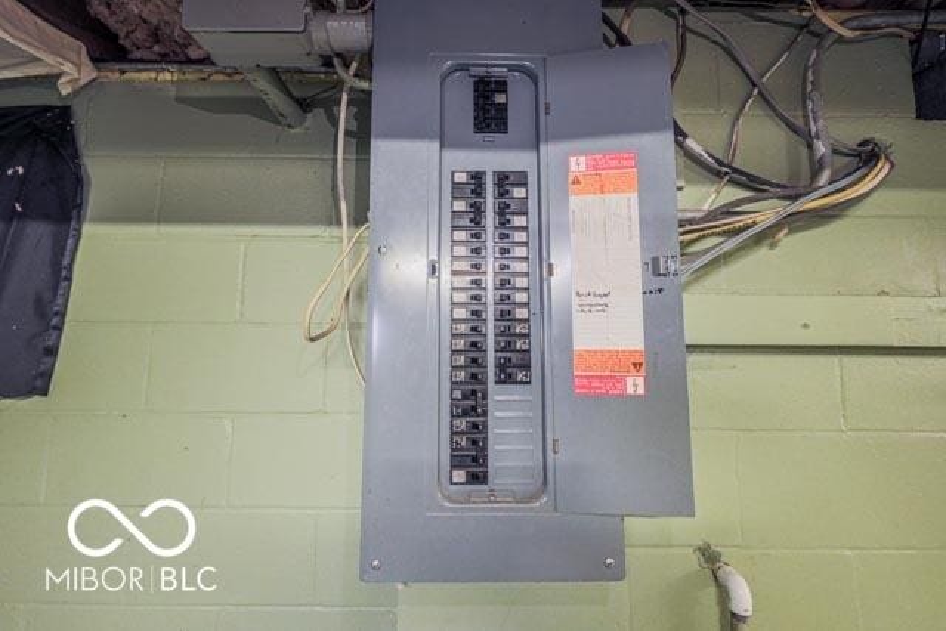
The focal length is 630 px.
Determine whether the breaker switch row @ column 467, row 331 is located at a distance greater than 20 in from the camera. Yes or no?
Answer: Yes
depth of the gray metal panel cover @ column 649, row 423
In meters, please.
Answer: I'd say 0.883 m.
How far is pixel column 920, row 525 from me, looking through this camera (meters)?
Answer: About 1.095 m from the camera.
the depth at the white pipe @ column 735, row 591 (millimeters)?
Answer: Approximately 1016 mm.
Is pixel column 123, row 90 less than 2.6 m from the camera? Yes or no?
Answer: Yes
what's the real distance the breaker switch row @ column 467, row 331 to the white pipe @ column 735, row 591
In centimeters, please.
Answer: They're about 61.1 cm apart.
